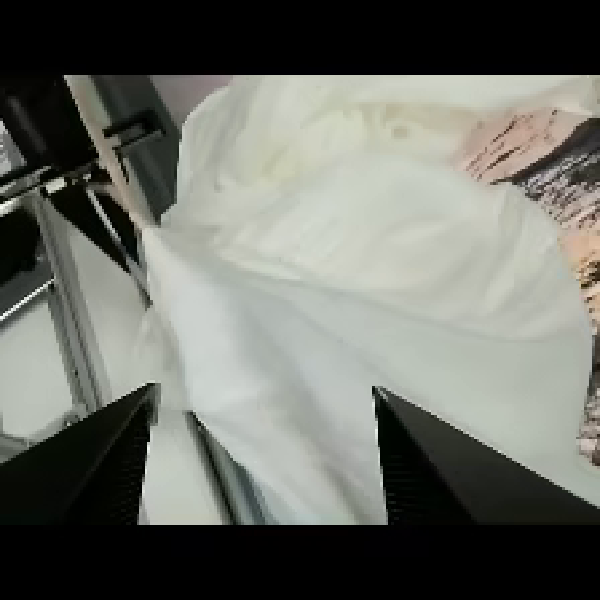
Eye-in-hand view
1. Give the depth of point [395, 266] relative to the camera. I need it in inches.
17.8 inches
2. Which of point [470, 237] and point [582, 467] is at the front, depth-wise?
point [582, 467]
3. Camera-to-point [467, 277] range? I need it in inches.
17.4 inches
